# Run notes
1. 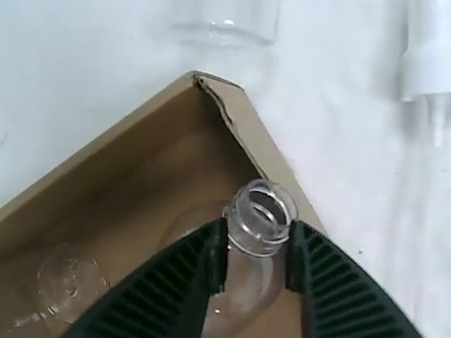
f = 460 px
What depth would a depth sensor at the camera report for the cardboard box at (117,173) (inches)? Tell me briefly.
I'd estimate 8.1 in.
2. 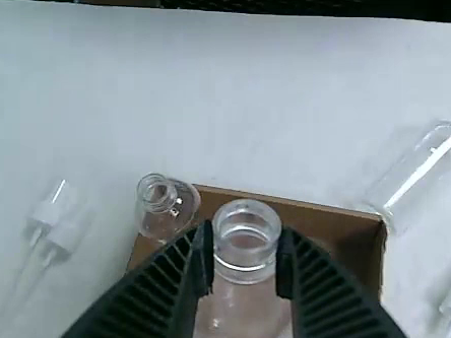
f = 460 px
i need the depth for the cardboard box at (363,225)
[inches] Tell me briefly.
Its depth is about 11.4 in.
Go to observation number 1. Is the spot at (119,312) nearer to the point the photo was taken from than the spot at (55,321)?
yes
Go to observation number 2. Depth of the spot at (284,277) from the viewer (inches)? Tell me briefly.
5.0 in or so.
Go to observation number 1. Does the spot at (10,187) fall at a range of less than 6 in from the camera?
no
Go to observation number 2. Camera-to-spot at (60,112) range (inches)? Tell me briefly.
Somewhere near 17.5 in.
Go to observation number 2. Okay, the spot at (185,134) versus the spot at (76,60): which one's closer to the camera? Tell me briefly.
The spot at (185,134) is in front.
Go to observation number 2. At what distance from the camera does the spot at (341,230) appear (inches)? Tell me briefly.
11.8 in from the camera.
